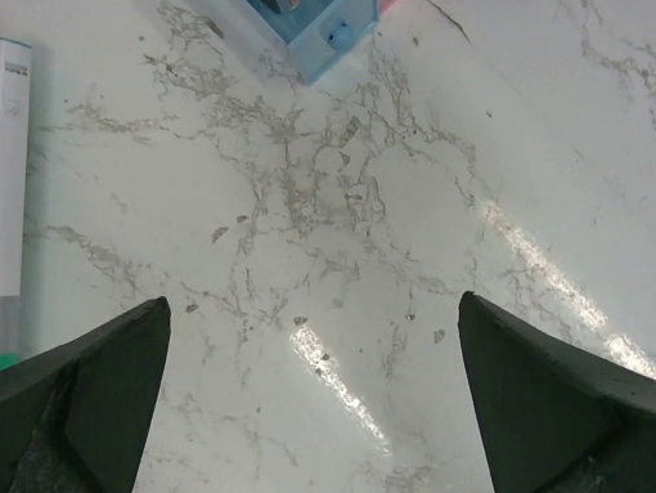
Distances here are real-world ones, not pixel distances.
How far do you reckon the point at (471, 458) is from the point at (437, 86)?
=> 27.9 cm
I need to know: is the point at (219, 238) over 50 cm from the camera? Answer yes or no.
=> no
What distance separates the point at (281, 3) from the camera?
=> The depth is 37.2 cm.
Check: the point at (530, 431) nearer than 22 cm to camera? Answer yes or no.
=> yes
